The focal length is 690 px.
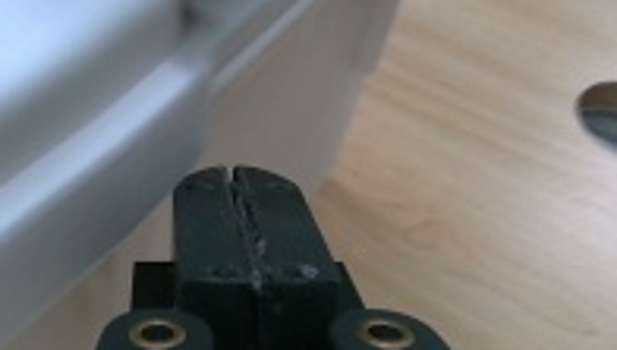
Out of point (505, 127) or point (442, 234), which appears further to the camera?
point (505, 127)

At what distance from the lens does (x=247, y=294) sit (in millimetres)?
78

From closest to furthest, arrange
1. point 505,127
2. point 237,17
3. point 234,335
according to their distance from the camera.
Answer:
point 234,335 < point 237,17 < point 505,127

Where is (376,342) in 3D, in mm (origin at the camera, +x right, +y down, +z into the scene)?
(7, 17, 73)

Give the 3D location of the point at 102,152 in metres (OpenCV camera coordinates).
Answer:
(-0.031, -0.003, 0.099)

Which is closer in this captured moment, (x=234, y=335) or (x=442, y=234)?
(x=234, y=335)

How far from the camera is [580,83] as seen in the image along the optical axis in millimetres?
308

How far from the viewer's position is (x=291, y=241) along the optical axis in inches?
3.43

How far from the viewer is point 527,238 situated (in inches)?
9.86

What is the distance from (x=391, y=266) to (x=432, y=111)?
78 mm

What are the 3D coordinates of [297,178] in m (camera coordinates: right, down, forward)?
(-0.004, 0.001, 0.213)

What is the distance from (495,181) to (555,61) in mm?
81

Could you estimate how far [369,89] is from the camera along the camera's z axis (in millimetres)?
288

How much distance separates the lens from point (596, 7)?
0.346m

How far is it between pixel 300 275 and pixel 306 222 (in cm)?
1.3

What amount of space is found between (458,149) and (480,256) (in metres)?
0.048

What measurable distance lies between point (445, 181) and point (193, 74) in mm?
164

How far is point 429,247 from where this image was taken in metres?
0.241

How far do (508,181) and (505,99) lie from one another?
0.045 m

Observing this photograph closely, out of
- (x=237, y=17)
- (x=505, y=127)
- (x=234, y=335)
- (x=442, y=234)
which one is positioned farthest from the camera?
(x=505, y=127)

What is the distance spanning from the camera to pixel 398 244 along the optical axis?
0.239 meters

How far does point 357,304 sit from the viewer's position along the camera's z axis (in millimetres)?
84
